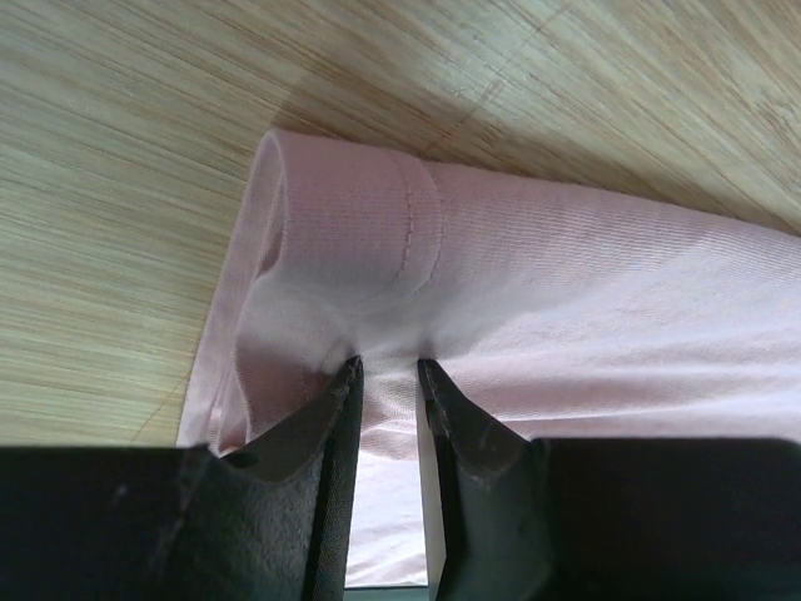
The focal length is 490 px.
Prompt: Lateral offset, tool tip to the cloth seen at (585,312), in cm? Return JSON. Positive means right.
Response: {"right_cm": 5.4}

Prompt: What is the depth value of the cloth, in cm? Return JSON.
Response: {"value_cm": 13.6}

